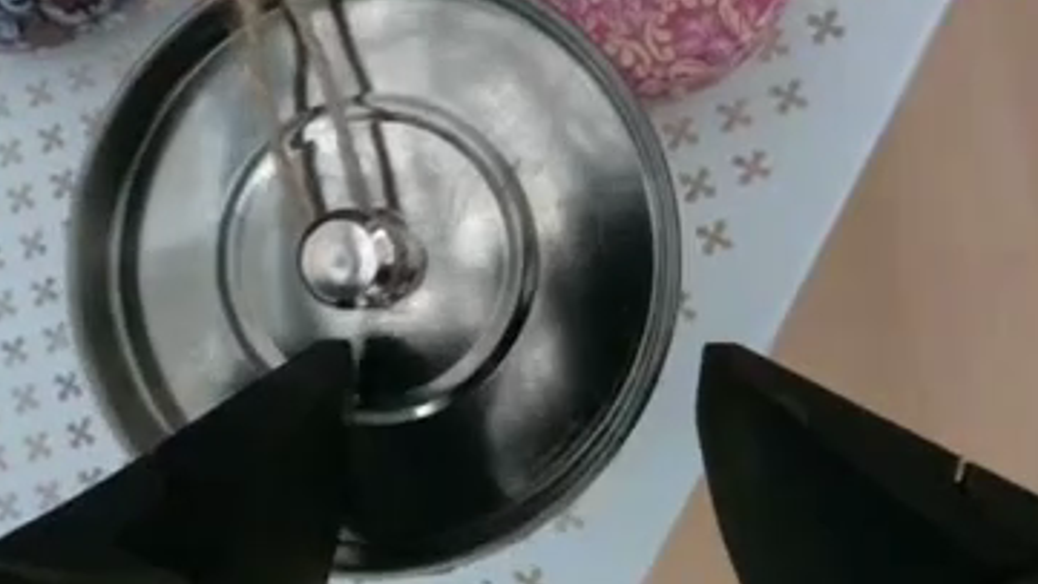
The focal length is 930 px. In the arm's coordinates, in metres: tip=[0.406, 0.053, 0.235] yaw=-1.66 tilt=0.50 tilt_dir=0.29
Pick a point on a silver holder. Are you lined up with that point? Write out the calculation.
Silver holder: pixel (369, 240)
Going straight down, the gripper lands at: (524, 381)
Offset right in the image ≈ -0.018 m
Offset up in the image ≈ 0.017 m
Image right, in the arm's axes = (cos(yaw), sin(yaw)) = (cos(-1.66), sin(-1.66)) = (-0.089, -0.996)
Image up, in the arm's axes = (-sin(yaw), cos(yaw)) = (0.996, -0.089)
Move = offset right * image right + offset up * image up = -0.018 * (-0.089, -0.996) + 0.017 * (0.996, -0.089) = (0.019, 0.016) m
Goal = tip + move = (0.406, 0.053) + (0.019, 0.016) = (0.425, 0.069) m
Distance to move = sqrt(0.019^2 + 0.016^2) = 0.025 m
Lined up (within 0.02 m)? 0.025 >= 0.02, so no
